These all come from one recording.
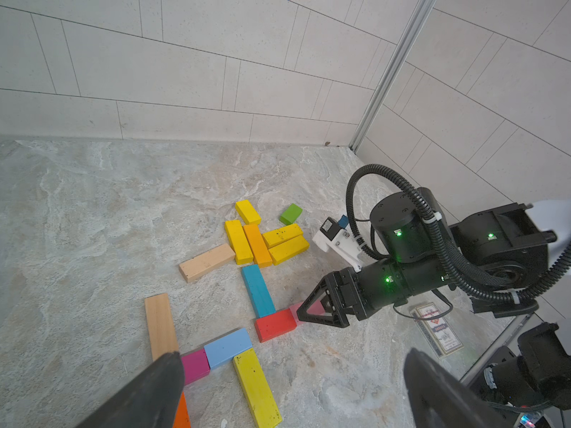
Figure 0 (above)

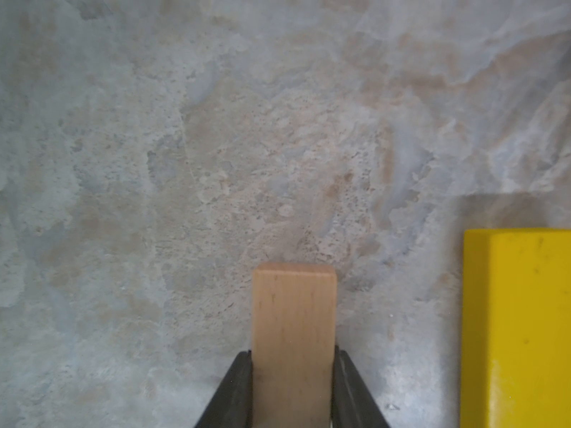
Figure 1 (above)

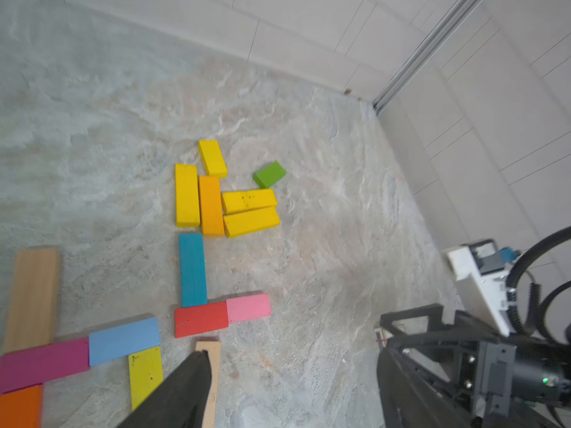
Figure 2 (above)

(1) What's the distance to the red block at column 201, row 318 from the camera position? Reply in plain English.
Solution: Depth: 11.4 inches.
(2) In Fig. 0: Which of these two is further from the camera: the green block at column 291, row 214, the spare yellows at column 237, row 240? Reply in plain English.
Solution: It would be the green block.
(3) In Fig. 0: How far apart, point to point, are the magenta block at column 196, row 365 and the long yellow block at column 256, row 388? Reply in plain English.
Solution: ~3.2 inches
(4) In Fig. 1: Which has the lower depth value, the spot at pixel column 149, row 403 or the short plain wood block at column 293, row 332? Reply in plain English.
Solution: Looks like the short plain wood block at column 293, row 332.
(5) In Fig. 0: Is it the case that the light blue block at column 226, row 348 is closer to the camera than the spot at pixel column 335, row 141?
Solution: Yes.
